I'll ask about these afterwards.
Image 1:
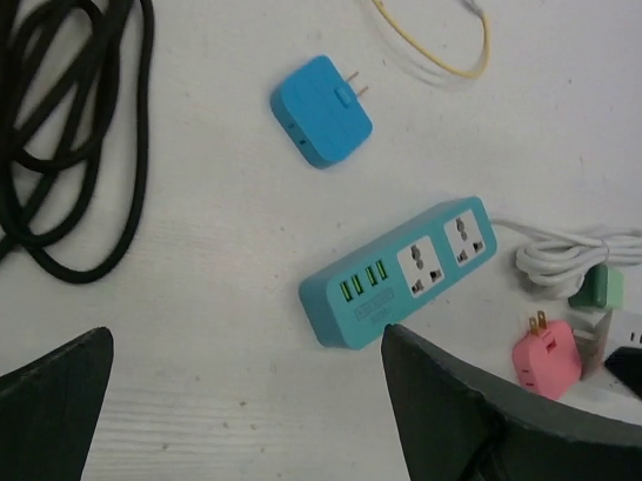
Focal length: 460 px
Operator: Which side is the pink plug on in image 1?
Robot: right
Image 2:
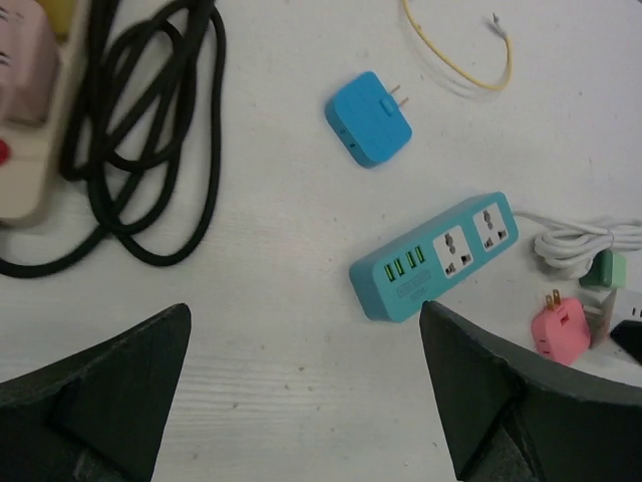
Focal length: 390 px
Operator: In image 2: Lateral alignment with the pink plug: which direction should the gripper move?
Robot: right
